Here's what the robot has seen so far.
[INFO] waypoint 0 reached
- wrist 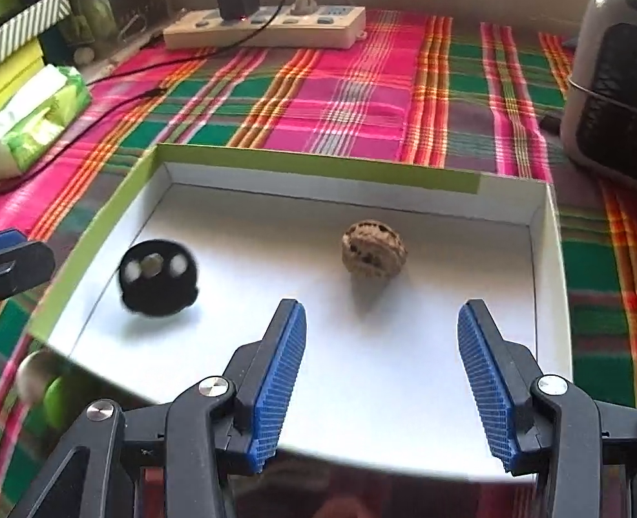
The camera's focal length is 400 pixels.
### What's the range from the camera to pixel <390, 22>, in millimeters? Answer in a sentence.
It's 409 mm away.

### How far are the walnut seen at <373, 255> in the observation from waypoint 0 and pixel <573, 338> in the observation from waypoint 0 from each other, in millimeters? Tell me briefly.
Close to 108 mm.

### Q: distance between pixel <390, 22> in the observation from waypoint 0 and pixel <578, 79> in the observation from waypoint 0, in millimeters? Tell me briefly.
About 291 mm apart.

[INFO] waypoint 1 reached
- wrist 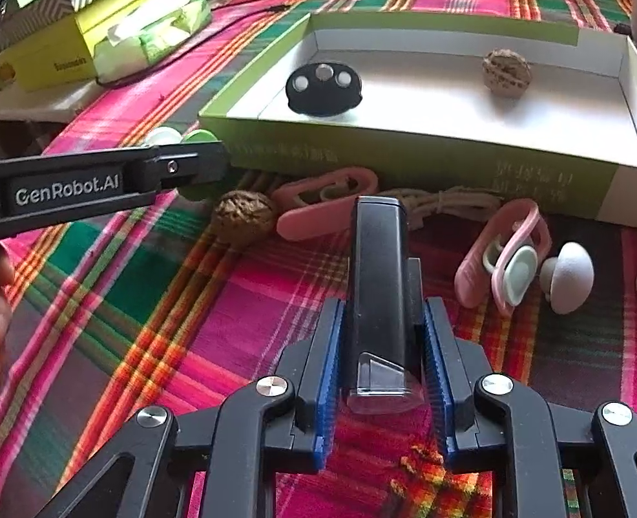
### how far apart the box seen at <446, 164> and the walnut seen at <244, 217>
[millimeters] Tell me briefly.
Around 88 mm, point to point.

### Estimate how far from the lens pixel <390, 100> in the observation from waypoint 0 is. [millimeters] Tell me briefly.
Roughly 298 mm from the viewpoint.

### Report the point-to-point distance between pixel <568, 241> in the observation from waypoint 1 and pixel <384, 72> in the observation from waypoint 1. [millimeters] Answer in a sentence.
It's about 171 mm.

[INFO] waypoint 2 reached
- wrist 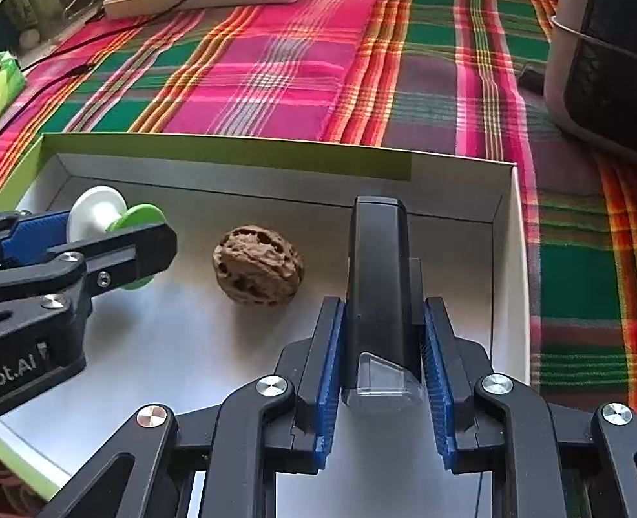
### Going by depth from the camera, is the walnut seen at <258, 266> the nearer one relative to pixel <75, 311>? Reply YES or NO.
NO.

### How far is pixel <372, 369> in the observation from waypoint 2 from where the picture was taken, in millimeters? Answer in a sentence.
I'd say 99 mm.

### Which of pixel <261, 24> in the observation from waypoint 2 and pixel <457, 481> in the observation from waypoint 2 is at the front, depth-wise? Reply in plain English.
Pixel <457, 481> in the observation from waypoint 2, by the look of it.

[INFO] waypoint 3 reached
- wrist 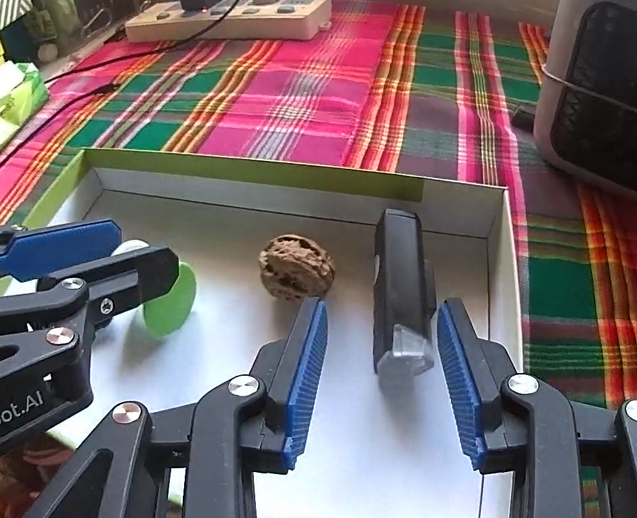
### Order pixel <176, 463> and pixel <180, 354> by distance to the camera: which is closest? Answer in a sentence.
Pixel <176, 463> is closer to the camera.

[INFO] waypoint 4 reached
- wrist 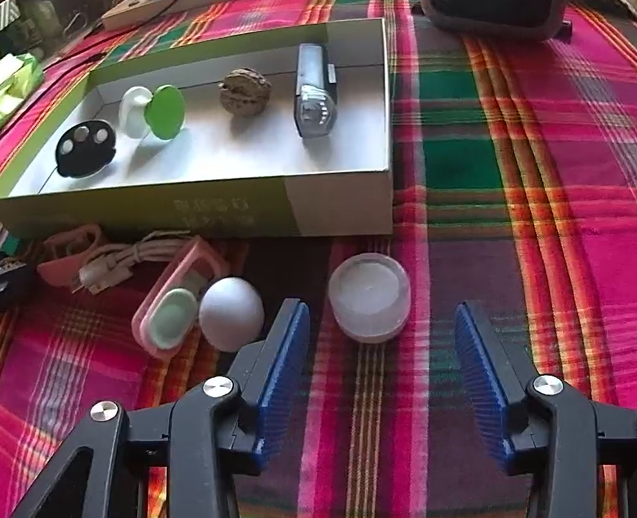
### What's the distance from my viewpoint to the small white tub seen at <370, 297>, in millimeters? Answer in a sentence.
It's about 128 mm away.

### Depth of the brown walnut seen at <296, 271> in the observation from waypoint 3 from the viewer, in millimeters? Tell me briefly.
Estimated at 157 mm.

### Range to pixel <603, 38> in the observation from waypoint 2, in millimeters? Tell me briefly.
About 116 mm.

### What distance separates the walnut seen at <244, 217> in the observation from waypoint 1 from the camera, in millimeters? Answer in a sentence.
I'd say 167 mm.

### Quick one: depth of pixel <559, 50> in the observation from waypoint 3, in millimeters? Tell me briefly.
Roughly 158 mm from the viewpoint.

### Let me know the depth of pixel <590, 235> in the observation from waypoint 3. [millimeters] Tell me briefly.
Approximately 178 mm.

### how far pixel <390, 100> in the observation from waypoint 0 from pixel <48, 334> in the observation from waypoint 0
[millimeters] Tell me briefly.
Roughly 291 mm.

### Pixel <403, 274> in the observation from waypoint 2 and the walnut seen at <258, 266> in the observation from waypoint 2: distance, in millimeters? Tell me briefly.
roughly 46 mm

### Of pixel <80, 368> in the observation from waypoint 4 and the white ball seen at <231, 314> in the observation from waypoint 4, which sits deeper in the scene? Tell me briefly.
Farther: pixel <80, 368> in the observation from waypoint 4

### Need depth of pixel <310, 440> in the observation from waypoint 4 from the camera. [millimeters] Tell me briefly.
Roughly 120 mm from the viewpoint.

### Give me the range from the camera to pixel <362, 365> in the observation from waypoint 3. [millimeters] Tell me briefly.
155 mm, roughly.

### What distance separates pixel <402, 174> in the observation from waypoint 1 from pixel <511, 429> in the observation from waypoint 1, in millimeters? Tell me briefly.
Straight line: 128 mm.

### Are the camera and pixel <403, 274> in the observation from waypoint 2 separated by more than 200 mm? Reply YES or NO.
NO.

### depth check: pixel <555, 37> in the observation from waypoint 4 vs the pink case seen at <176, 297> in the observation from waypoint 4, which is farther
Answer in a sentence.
The farther one is pixel <555, 37> in the observation from waypoint 4.

